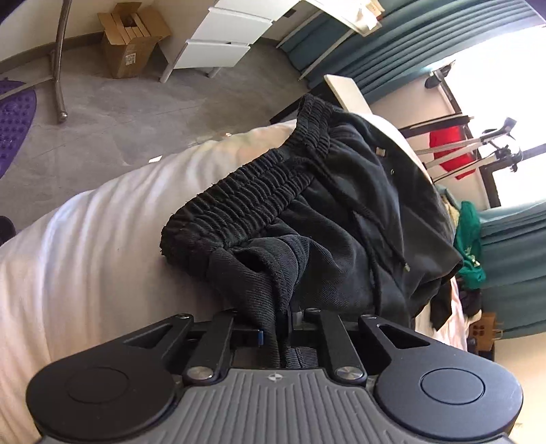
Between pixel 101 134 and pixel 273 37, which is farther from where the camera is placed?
pixel 273 37

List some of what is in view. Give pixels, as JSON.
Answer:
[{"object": "white bed", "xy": [85, 260]}, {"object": "black drawstring shorts", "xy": [341, 219]}]

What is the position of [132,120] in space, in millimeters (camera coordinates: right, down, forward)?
(-560, -454, 797)

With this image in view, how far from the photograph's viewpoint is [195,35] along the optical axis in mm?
696

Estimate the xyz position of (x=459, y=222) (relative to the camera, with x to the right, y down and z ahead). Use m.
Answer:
(1.214, -0.105, 1.378)

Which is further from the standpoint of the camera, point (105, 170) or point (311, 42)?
point (311, 42)

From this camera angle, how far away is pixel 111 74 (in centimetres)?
74.5

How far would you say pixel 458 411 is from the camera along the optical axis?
0.037m

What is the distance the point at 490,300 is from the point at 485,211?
0.803m

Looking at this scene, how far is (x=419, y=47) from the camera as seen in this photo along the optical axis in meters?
1.112

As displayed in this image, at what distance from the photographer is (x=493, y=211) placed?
1.325 m

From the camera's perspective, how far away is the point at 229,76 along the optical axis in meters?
1.187

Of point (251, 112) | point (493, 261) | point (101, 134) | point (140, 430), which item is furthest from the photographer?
point (493, 261)

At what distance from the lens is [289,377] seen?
0.059 meters

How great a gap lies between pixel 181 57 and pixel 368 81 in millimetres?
1274

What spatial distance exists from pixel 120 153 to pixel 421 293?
968 millimetres

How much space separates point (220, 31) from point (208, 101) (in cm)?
37.5

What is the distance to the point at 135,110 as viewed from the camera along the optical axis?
0.809 m
